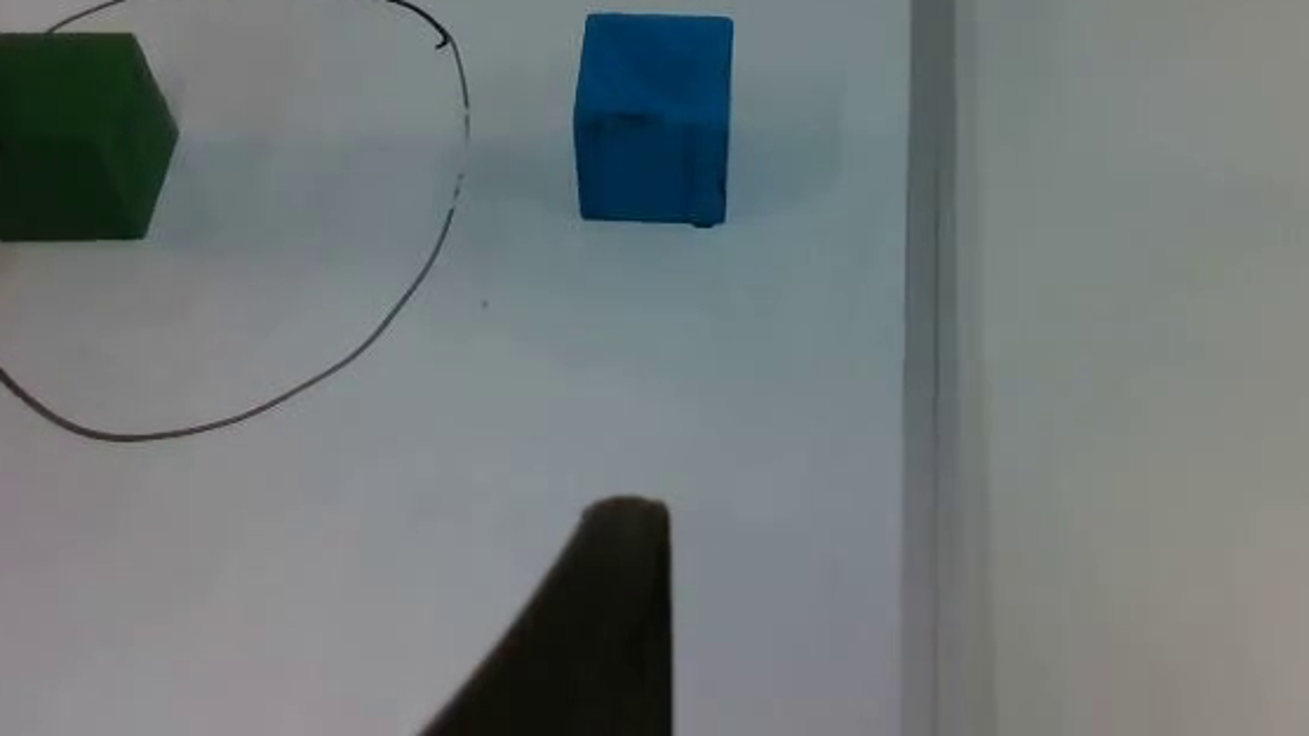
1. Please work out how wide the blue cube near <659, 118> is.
4.9 cm
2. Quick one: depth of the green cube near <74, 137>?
44.0 cm
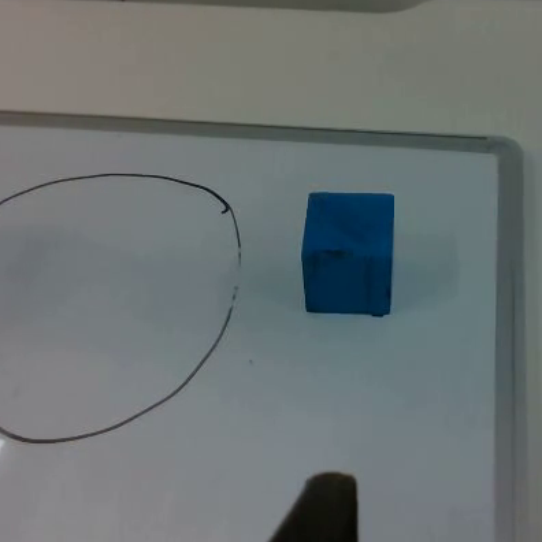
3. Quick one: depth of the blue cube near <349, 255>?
44.8 cm
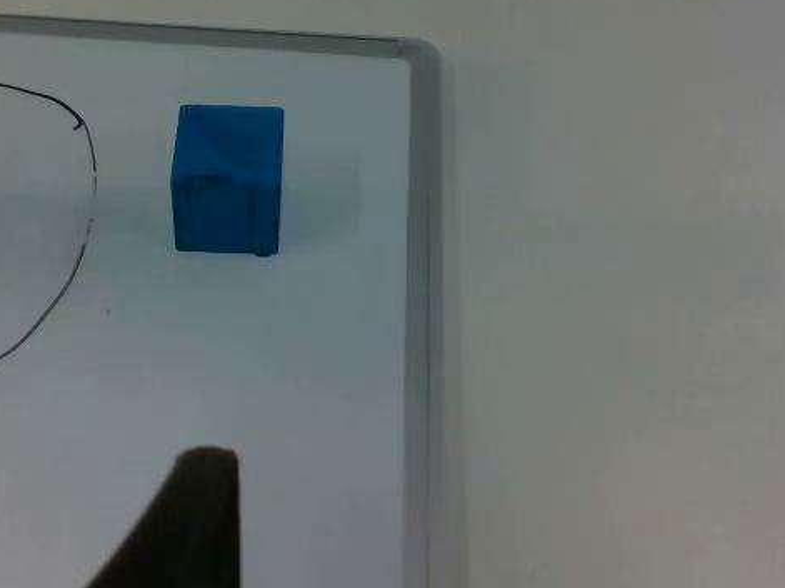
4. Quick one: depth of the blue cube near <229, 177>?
44.8 cm
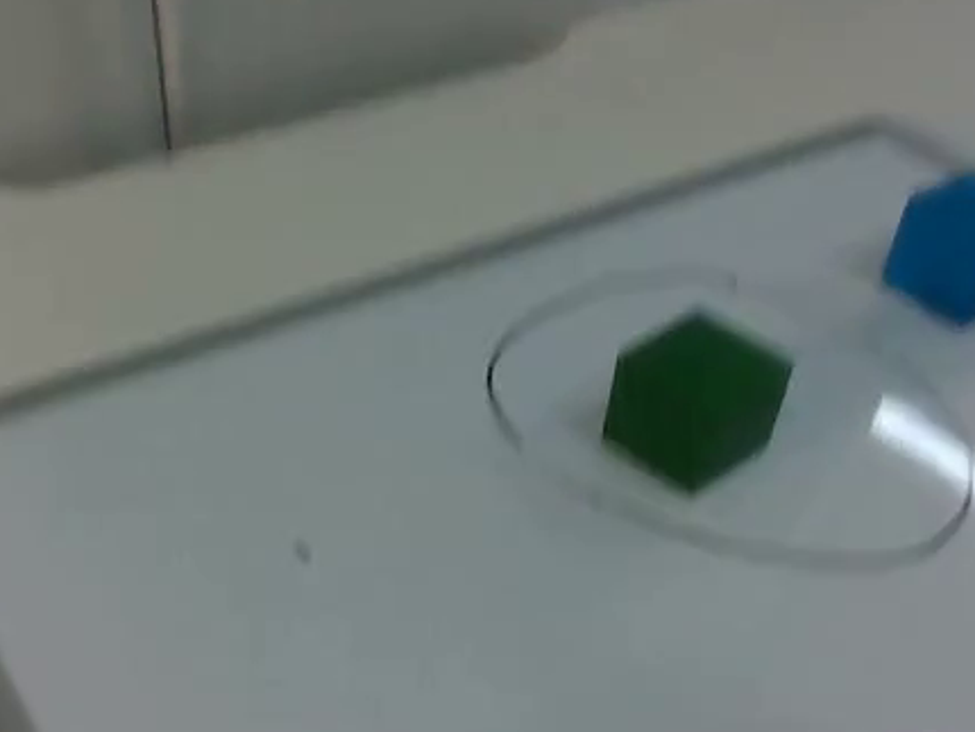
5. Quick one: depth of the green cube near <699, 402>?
53.7 cm
